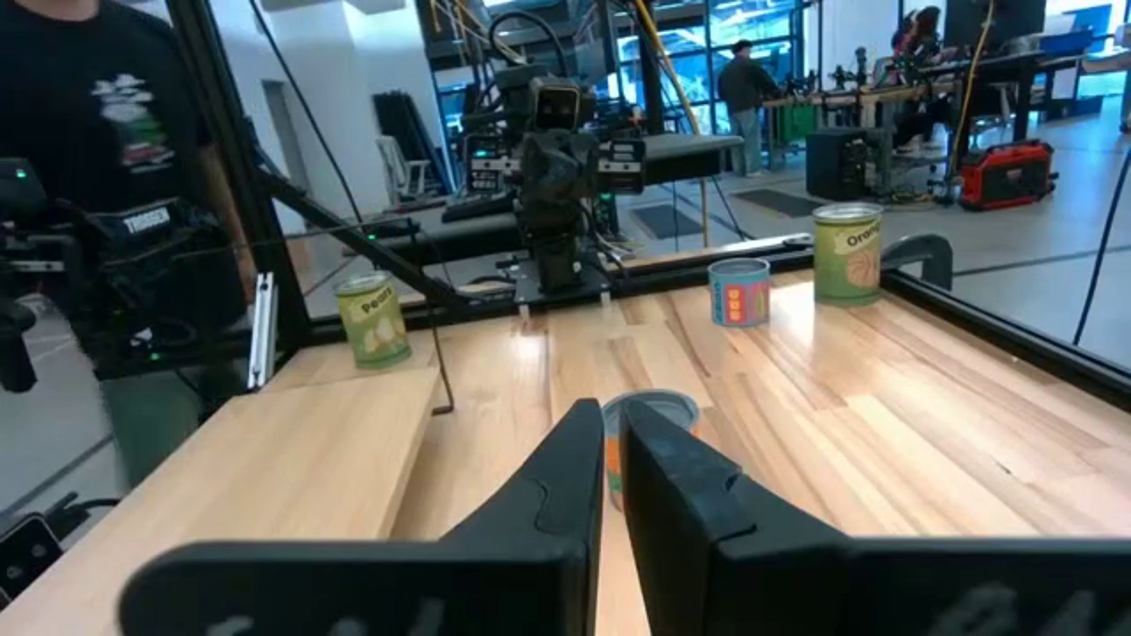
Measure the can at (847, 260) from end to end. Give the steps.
Physical span ≈ 10.8 cm
Edge pixels: (847, 204), (847, 304)
Apparent span = 304 - 204 = 100 px
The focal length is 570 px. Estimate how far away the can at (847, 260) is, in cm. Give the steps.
Distance = focal length * physical span / apparent span = 570 * 10.8 / 100 = 61.6 cm
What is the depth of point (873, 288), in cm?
62.1
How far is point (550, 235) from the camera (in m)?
0.741
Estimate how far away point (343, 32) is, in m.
5.269
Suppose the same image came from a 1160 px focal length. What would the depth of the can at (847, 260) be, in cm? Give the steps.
Distance = focal length * physical span / apparent span = 1160 * 10.8 / 100 = 125.3 cm
